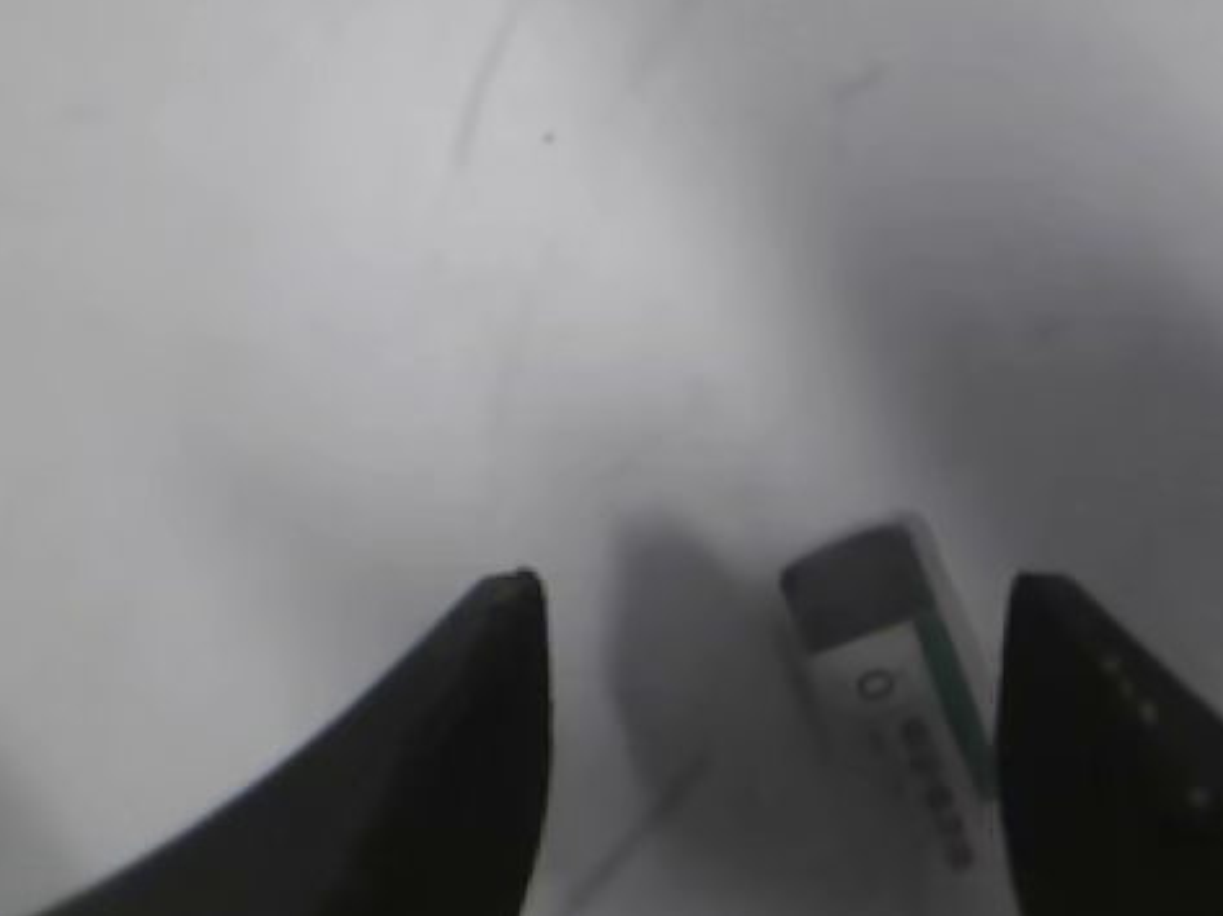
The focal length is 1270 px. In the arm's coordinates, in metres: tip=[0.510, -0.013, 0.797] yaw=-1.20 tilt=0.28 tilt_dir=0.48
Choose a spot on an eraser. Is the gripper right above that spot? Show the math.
Eraser: pixel (893, 687)
Spot straight below the gripper: (776, 626)
Error right in the picture ≈ 0.013 m
Error up in the picture ≈ -0.006 m
Picture right, in the arm's axes = (cos(yaw), sin(yaw)) = (cos(-1.20), sin(-1.20)) = (0.362, -0.932)
Picture up, in the arm's axes = (-sin(yaw), cos(yaw)) = (0.932, 0.362)
Move = error right * picture right + error up * picture up = 0.013 * (0.362, -0.932) + (-0.006) * (0.932, 0.362) = (-0.001, -0.014) m
Goal = tip + move = (0.510, -0.013) + (-0.001, -0.014) = (0.509, -0.027) m
Distance to move = sqrt((-0.001)^2 + (-0.014)^2) = 0.014 m
Lined up (within 0.02 m)? 0.014 < 0.02, so yes
